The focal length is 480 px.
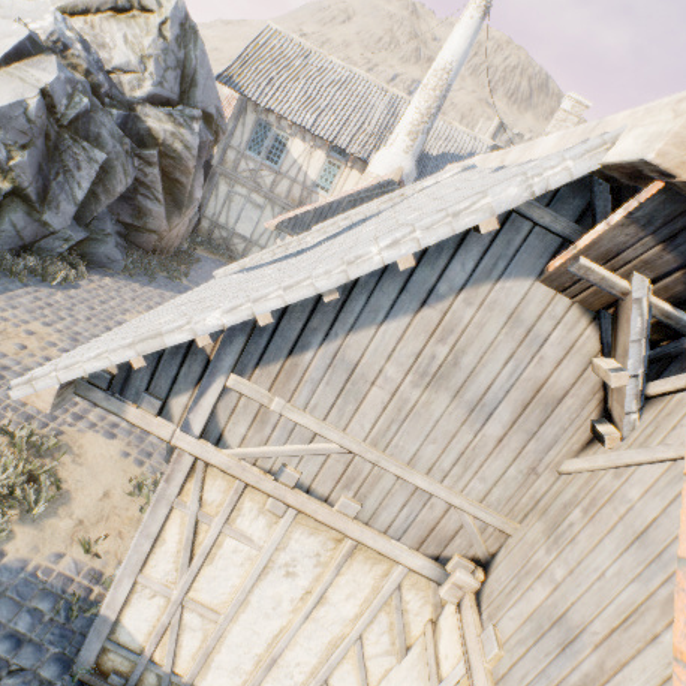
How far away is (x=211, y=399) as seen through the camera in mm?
3218

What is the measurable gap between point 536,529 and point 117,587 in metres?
3.44

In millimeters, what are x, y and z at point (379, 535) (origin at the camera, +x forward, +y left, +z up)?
(3444, -253, -1371)

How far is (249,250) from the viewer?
19.8m

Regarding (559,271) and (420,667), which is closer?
(559,271)

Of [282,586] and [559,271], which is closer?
[559,271]

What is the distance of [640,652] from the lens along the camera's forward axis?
213cm

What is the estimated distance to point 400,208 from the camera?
5635 millimetres

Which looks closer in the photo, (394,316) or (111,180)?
(394,316)

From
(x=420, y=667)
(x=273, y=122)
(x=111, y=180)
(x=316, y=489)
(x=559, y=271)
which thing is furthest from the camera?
(x=273, y=122)

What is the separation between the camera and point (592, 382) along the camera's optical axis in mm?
3029

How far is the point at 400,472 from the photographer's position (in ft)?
10.8

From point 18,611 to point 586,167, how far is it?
612 centimetres

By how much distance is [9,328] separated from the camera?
8401 mm

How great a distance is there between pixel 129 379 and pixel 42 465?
4.05 m

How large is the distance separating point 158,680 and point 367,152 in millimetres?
17356

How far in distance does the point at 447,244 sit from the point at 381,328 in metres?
0.63

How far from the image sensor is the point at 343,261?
8.75 feet

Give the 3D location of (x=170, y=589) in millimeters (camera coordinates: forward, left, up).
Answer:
(4015, 1488, -2108)

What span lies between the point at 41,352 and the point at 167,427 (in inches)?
257

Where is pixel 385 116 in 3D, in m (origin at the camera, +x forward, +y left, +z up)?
(19.40, -1.66, 9.12)

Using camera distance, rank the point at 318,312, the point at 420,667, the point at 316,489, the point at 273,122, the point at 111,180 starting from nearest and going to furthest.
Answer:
the point at 318,312 < the point at 316,489 < the point at 420,667 < the point at 111,180 < the point at 273,122

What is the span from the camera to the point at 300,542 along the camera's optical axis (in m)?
3.79
